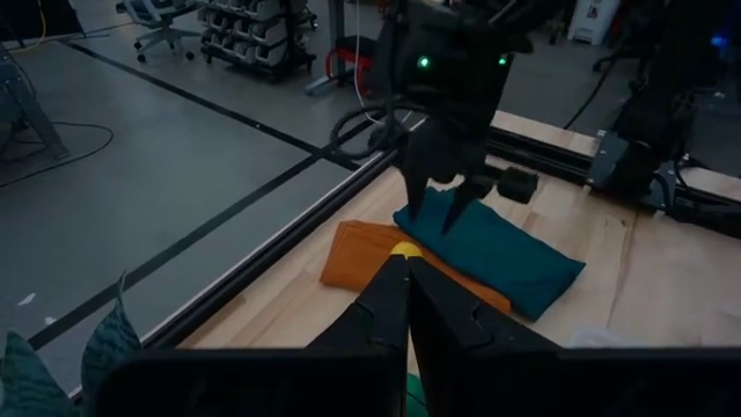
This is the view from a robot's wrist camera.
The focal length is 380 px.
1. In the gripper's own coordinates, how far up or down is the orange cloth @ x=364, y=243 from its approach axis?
Down 164 mm.
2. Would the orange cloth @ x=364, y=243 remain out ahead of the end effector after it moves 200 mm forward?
Yes.
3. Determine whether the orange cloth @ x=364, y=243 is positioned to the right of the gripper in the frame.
No.
